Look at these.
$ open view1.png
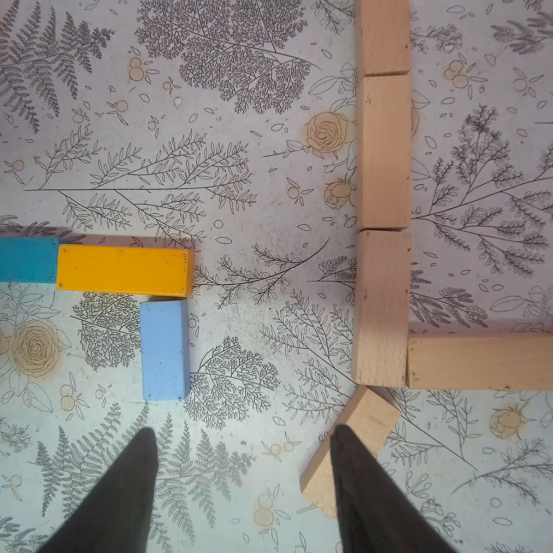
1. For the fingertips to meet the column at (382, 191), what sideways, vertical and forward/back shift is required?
86 mm right, 42 mm up and 132 mm forward in the gripper frame.
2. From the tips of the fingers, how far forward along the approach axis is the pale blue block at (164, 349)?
Estimated 99 mm.
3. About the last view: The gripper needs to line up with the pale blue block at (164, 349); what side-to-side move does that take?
Something like 53 mm left.
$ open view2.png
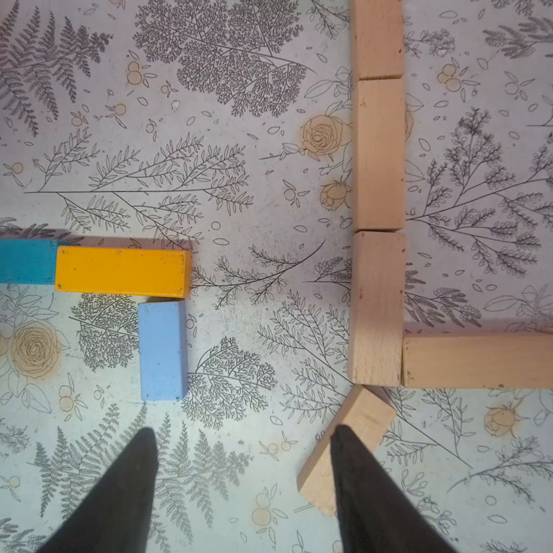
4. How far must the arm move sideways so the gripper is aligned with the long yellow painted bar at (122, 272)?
Approximately 83 mm left.
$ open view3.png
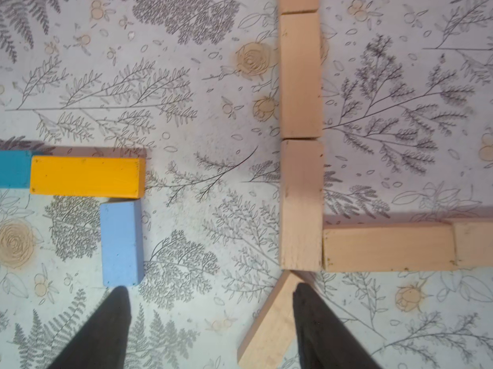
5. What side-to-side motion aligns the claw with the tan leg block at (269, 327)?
Roughly 42 mm right.
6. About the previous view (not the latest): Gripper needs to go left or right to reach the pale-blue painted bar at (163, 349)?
Left, no doubt.
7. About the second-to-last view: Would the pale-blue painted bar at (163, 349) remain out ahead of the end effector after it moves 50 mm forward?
Yes.
